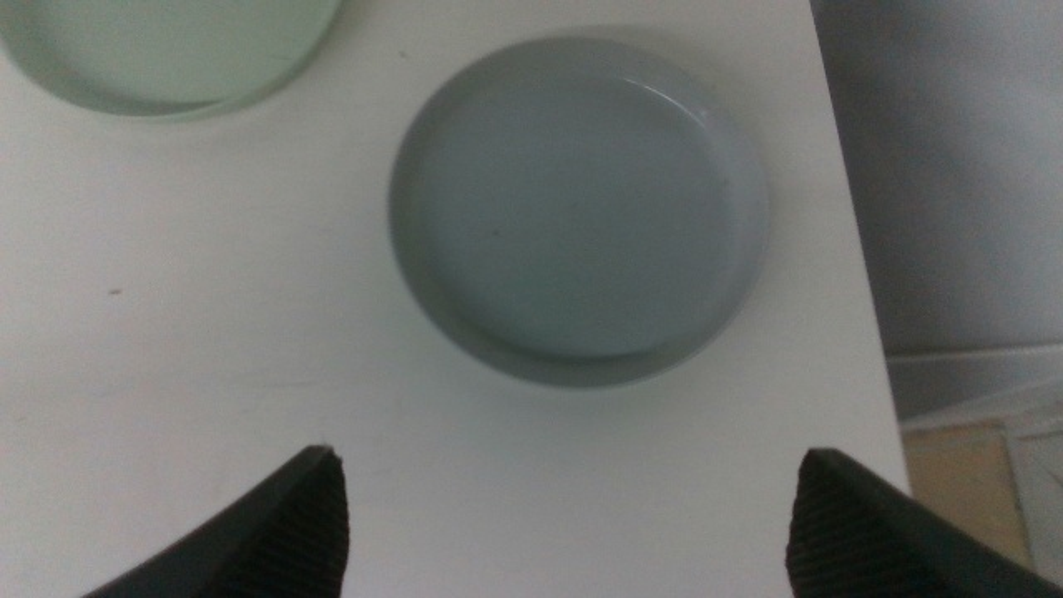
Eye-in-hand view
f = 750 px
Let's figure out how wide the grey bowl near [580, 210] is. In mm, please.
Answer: Around 190 millimetres.
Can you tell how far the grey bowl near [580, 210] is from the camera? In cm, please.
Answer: Around 39 centimetres.
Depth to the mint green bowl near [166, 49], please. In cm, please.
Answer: Around 41 centimetres.
